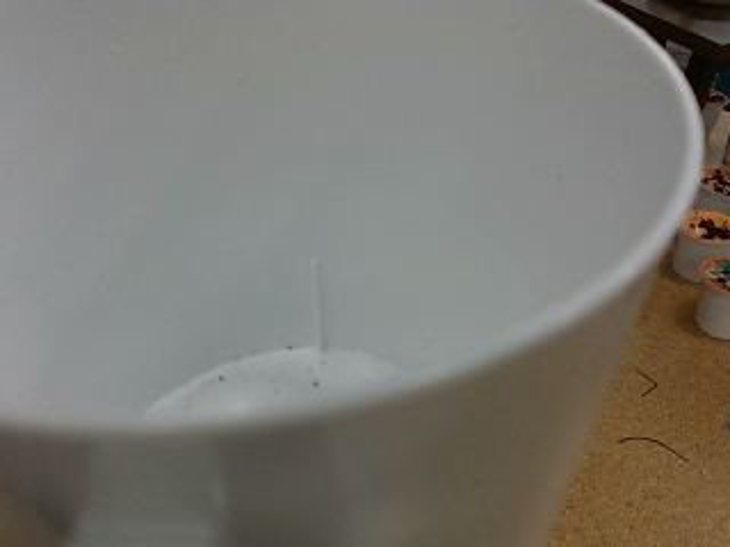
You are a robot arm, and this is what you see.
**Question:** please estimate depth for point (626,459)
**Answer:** approximately 0.420 metres

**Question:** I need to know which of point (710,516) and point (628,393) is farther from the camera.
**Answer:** point (628,393)

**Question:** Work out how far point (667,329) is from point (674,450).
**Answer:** approximately 0.118 metres

